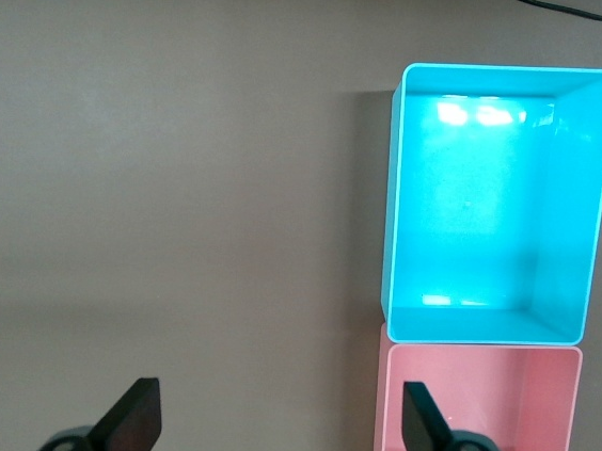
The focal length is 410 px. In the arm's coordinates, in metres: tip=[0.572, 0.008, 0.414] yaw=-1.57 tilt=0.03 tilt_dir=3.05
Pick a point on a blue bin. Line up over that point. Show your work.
Blue bin: pixel (395, 195)
Spot straight below the gripper: (302, 238)
Gap right in the picture ~ 0.110 m
Gap up in the picture ~ 0.062 m
Picture right, in the arm's axes = (cos(yaw), sin(yaw)) = (cos(-1.57), sin(-1.57)) = (0.001, -1.000)
Picture up, in the arm's axes = (-sin(yaw), cos(yaw)) = (1.000, 0.001)
Move = gap right * picture right + gap up * picture up = 0.110 * (0.001, -1.000) + 0.062 * (1.000, 0.001) = (0.062, -0.110) m
New position = tip + move = (0.572, 0.008) + (0.062, -0.110) = (0.634, -0.102) m
Distance to move = sqrt(0.062**2 + (-0.110)**2) = 0.126 m
Lined up before moving (within 0.02 m)? 0.126 >= 0.02, so no
